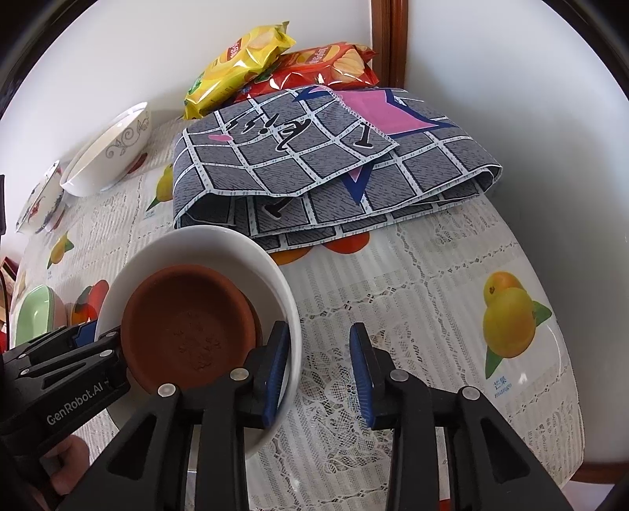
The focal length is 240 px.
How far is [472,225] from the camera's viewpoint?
0.556 ft

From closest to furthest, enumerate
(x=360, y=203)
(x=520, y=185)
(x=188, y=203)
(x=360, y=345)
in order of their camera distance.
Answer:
1. (x=360, y=345)
2. (x=188, y=203)
3. (x=360, y=203)
4. (x=520, y=185)

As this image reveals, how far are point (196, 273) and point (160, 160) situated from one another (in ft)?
0.857

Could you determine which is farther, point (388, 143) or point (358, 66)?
point (358, 66)

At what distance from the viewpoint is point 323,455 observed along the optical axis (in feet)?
0.359

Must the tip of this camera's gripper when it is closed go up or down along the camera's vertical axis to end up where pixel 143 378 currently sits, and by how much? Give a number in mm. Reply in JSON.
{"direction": "down", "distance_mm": 18}

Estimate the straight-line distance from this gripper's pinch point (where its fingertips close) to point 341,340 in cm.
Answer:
1.8

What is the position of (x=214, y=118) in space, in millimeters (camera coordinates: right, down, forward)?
(-112, -159, 205)

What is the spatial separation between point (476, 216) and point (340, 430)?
7.58 inches

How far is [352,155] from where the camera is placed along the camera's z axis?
0.170 m

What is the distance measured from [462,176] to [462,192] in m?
0.023

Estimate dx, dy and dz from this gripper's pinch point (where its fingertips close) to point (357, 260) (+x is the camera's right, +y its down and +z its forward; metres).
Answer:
(0.025, -0.042, 0.035)

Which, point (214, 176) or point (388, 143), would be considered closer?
point (214, 176)

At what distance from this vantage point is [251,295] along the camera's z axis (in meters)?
0.120

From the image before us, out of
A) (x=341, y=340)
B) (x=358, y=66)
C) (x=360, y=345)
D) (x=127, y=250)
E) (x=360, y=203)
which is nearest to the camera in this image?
(x=360, y=345)

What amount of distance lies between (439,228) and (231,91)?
0.309 metres

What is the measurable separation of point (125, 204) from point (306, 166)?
23.8 centimetres

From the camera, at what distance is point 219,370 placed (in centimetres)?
10.6

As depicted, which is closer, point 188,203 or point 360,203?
point 188,203

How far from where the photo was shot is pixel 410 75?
0.339m

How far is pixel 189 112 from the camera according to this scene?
258 mm

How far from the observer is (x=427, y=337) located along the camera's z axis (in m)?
0.137

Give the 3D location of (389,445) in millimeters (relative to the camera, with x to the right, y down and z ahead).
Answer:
(41, 103, 109)

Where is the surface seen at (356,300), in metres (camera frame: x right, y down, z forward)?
(0.024, 0.021, 0.151)

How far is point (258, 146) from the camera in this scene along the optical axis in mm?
186

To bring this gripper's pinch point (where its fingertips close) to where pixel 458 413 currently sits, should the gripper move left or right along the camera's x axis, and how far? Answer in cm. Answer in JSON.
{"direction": "right", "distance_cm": 4.3}

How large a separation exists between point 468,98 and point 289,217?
0.347 m
